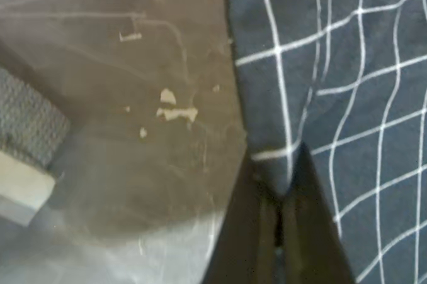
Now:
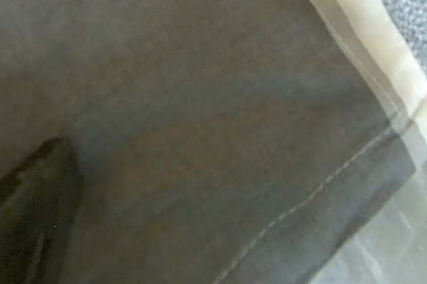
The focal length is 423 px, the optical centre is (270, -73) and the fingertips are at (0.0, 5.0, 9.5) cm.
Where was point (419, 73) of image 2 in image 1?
[10, 161]
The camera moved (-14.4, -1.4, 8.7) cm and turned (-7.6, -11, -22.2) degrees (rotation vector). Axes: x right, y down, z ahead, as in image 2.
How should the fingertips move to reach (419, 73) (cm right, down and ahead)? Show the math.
In image 1: (10, 161)
Lens distortion: small
With the camera's turn undone = (10, 161) rotated by (7.6, 11, 22.2) degrees = (71, -8)
Shift in x = 71 - 419 = -348 px
Pixels from centre = 71 - 270 = -199 px
Depth = (focal length * move right - pixels from centre * move ahead) / shift = (423 * (-14.4) - (-199) * 8.7) / (-348) = (-6091.2 - (-1731.3)) / (-348) = -4359.9 / (-348) = 12.5 cm
Right of the camera: about 4.4 cm
Down from the camera: about 4.1 cm
Offset = (right, down, depth) - fingertips = (4.4, 4.1, 12.5) - (0.0, 5.0, 9.5) = (4.4, -0.9, 3.0) cm
If I closed now, would that point be between the fingertips? no
